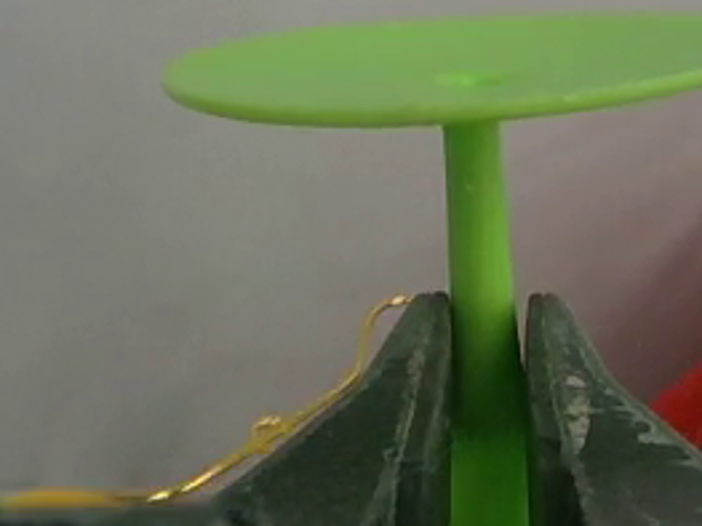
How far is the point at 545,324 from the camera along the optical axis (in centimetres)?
12.4

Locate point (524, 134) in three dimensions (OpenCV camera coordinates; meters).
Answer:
(0.100, -0.074, 0.593)

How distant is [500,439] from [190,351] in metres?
0.518

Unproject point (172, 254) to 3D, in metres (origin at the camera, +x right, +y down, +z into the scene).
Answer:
(-0.094, -0.005, 0.583)

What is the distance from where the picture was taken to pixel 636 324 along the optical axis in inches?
29.57

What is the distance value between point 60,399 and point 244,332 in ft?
0.356

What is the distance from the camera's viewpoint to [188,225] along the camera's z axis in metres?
0.573

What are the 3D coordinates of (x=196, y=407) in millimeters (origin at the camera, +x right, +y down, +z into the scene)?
(-92, 87, 670)

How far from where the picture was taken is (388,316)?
0.660m

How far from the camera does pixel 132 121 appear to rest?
52.0 cm

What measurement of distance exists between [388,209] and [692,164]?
8.20 inches

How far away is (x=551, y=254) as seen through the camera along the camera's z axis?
2.196 feet

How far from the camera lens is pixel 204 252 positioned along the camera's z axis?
0.587 m

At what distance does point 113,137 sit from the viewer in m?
0.524

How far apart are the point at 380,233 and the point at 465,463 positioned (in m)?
0.486

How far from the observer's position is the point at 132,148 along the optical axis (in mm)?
530

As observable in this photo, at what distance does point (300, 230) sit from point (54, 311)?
0.136 m
